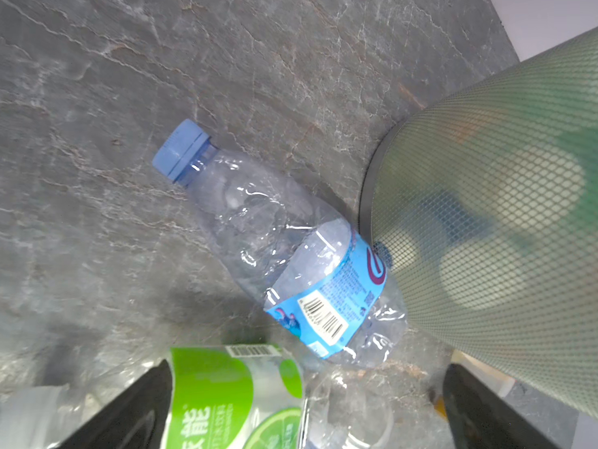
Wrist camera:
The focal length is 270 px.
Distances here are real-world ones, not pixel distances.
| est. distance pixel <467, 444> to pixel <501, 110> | 165 millimeters |
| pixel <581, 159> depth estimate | 124 millimeters |
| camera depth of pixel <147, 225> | 171 millimeters |
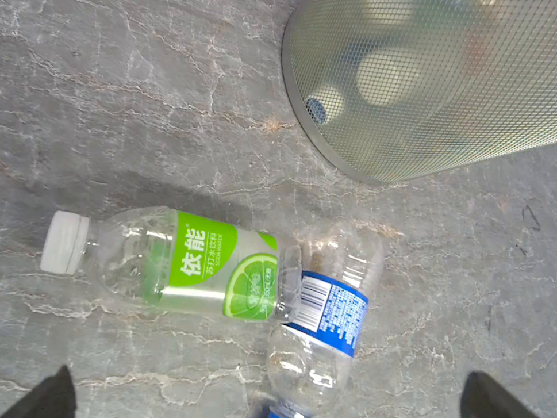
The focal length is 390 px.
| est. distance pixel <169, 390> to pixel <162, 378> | 9 millimeters |
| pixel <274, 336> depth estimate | 306 millimeters |
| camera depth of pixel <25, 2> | 256 millimeters |
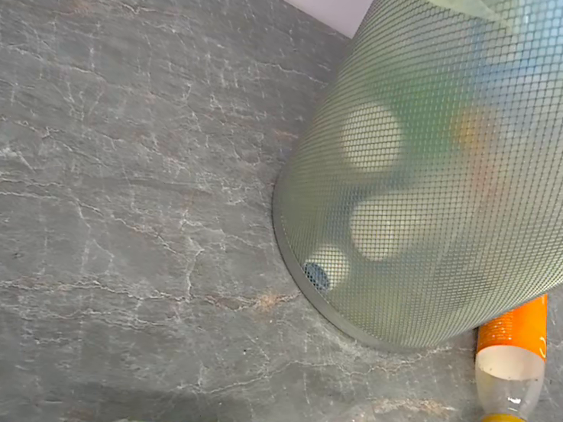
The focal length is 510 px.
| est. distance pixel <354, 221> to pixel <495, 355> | 187 millimeters |
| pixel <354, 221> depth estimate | 356 millimeters |
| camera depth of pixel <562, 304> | 566 millimeters |
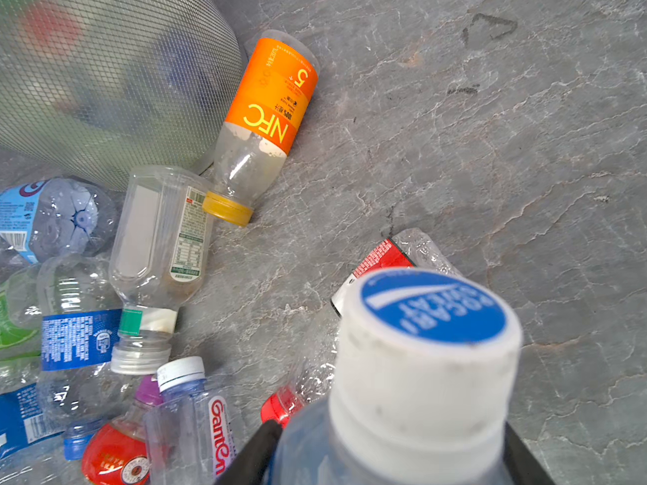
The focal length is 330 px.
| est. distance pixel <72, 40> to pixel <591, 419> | 411 millimeters |
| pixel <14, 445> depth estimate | 308 millimeters |
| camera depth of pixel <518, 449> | 71 millimeters |
